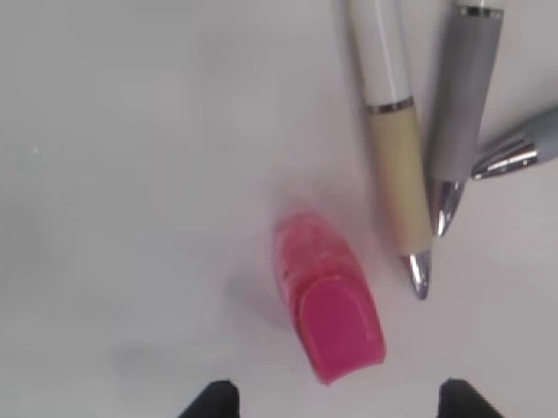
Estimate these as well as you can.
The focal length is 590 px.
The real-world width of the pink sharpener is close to 1.8 cm.
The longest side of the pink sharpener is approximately 4.3 cm.
